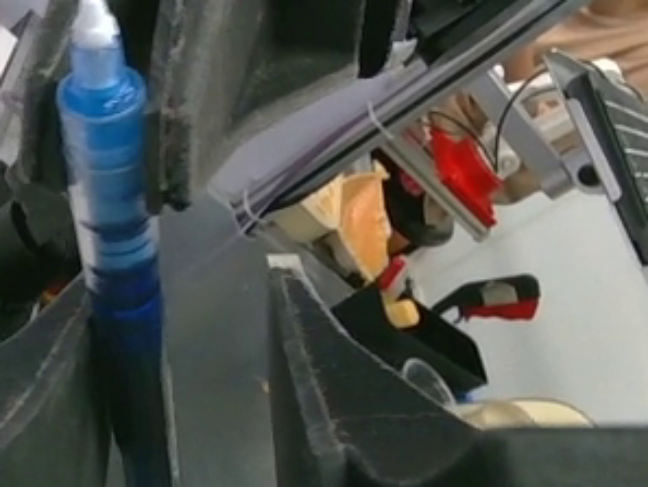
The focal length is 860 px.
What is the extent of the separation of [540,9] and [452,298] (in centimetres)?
41.9

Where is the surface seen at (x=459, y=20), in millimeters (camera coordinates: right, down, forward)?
(82, -137, 526)

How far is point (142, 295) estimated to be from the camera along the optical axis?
0.109 m

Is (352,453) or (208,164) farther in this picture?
(208,164)

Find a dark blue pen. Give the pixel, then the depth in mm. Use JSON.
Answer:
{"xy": [121, 341], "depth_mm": 114}

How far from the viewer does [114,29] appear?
0.278 ft

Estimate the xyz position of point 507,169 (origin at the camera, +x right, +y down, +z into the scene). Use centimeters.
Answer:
(32.3, -13.5, 156.2)

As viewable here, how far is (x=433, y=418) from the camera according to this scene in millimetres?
86

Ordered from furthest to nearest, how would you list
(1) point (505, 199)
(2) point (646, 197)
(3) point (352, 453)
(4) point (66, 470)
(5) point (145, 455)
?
(1) point (505, 199) → (2) point (646, 197) → (5) point (145, 455) → (4) point (66, 470) → (3) point (352, 453)

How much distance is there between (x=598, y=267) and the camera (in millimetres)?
2809

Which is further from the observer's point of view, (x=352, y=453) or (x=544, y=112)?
(x=544, y=112)

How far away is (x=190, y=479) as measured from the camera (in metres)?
0.644

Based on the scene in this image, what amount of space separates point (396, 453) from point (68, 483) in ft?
0.131

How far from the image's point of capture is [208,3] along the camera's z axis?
98 millimetres

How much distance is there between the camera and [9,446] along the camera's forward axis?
7.1 centimetres

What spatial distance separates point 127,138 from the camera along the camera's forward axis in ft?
0.292

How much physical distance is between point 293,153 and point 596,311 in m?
2.058

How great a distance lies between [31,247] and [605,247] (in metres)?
2.545
